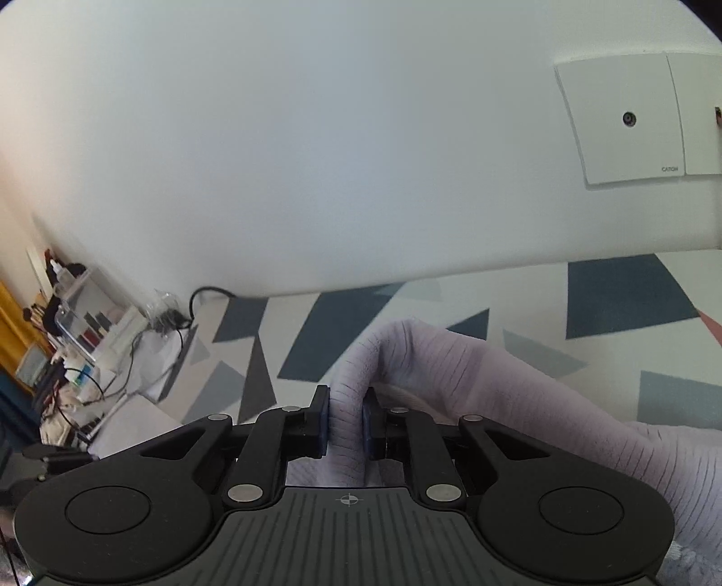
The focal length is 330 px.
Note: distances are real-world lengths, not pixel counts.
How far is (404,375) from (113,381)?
0.719 m

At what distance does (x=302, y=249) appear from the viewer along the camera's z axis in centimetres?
36.5

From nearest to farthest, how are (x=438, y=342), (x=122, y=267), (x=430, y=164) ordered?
(x=438, y=342) → (x=430, y=164) → (x=122, y=267)

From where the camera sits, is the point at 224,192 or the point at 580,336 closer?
the point at 580,336

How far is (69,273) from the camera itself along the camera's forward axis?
66.1 cm

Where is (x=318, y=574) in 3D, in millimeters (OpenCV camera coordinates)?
(-4, 39, 38)

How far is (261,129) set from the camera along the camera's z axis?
0.859 feet

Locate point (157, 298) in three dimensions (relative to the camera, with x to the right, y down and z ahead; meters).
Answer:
(-0.394, -0.025, 0.632)

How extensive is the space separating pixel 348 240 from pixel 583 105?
24.6 cm

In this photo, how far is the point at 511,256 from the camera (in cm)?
26.2

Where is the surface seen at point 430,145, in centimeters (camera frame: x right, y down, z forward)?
(6.3, -12.1, 22.1)

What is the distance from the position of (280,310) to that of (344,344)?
5.33 inches

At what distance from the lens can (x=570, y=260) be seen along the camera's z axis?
236mm

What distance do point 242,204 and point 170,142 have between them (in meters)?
0.115

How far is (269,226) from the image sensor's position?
357 mm

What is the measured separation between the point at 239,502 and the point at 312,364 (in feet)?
0.876

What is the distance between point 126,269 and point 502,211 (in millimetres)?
691

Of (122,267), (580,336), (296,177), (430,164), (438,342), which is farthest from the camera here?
(122,267)

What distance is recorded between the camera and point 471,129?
7.80 inches

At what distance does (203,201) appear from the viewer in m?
0.364

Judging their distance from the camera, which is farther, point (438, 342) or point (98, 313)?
point (98, 313)

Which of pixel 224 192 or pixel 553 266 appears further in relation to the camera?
pixel 224 192

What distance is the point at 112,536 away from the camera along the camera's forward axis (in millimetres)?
37
